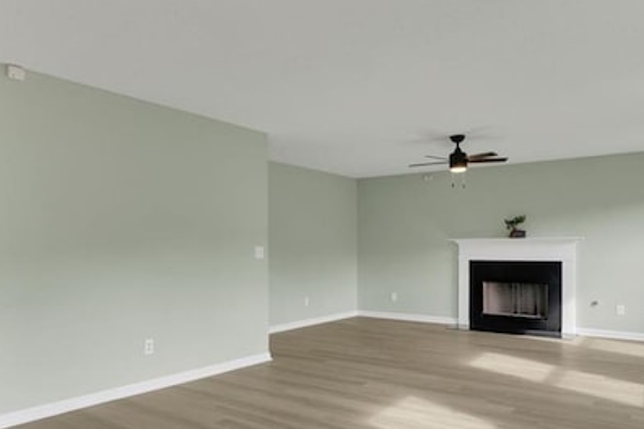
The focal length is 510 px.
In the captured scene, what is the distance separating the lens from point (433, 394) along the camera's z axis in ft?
14.4

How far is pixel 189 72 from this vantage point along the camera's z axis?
3738 millimetres

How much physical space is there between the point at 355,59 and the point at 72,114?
2206mm

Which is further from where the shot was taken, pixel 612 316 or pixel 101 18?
pixel 612 316

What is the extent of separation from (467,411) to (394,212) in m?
5.58

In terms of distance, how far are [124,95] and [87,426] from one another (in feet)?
8.75

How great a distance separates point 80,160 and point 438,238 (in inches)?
251

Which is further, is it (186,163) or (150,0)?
(186,163)

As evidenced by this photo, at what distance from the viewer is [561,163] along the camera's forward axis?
26.2 ft

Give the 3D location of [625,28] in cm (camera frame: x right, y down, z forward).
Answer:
(175, -108, 330)

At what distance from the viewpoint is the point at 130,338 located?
13.7 ft

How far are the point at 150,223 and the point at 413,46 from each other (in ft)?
8.57

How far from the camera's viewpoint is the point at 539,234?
26.5 feet

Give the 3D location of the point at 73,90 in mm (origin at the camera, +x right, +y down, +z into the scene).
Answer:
(-1955, -977, 3871)

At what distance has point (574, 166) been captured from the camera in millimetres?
7882

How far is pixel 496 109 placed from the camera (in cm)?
509

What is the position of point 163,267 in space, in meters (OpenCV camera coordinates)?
(-1.47, 0.49, 4.52)

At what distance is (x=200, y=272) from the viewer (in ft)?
16.1

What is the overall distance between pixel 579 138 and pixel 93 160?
18.1 ft

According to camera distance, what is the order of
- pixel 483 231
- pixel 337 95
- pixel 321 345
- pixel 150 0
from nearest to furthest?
pixel 150 0
pixel 337 95
pixel 321 345
pixel 483 231

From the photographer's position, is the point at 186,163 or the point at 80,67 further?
the point at 186,163

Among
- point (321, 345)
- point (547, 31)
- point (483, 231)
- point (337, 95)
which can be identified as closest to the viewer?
point (547, 31)

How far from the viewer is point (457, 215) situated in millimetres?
8744
